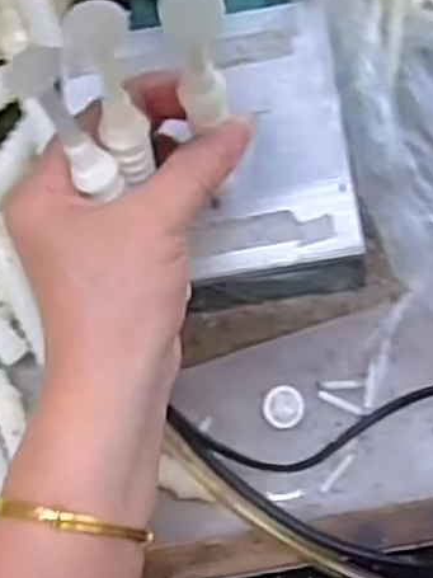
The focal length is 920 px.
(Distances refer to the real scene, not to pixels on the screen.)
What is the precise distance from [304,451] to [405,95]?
178mm

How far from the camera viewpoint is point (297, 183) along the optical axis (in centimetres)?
41.0

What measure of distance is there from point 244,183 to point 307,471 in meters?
0.132

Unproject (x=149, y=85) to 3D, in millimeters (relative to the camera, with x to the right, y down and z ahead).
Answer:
(-23, -70, 336)

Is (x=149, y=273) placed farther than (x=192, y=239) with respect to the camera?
No

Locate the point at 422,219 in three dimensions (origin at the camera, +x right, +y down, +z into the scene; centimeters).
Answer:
(9.7, -3.3, 43.5)

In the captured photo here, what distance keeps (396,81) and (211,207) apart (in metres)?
0.117

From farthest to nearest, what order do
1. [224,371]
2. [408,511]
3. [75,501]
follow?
[224,371], [408,511], [75,501]

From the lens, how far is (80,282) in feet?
1.044

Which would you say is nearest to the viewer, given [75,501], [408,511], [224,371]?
[75,501]

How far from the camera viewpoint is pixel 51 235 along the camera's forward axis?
12.81 inches

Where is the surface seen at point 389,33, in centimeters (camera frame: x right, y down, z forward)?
(8.2, -12.0, 45.0)

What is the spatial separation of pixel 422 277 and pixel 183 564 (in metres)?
0.173

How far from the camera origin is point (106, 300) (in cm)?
31.7

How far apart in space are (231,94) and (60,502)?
20.0 centimetres

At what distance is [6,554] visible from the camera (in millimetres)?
312

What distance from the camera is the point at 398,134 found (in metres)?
0.447

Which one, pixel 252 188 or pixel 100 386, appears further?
pixel 252 188

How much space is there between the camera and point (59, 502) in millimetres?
313

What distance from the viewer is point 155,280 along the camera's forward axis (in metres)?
0.321

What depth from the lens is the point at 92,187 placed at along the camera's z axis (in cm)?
33.0

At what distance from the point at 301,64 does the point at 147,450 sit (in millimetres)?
188

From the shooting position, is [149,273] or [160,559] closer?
[149,273]
